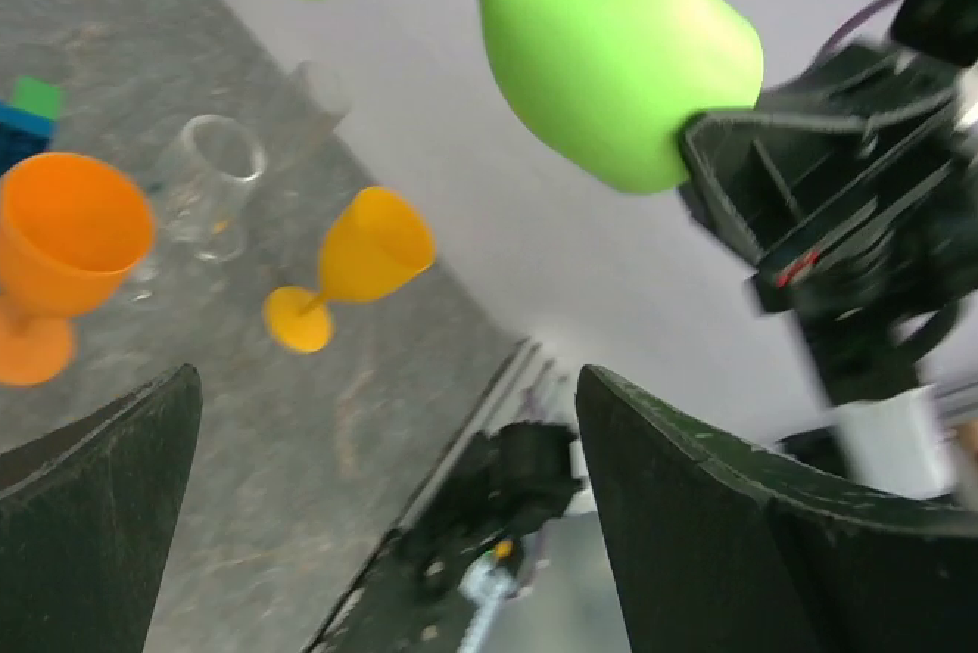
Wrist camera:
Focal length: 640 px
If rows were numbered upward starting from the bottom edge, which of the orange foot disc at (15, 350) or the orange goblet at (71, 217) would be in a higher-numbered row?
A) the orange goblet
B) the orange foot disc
A
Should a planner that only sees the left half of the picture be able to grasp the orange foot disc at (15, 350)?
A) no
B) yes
B
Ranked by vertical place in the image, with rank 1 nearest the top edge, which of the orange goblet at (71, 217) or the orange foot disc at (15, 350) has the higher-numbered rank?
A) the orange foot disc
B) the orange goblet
A
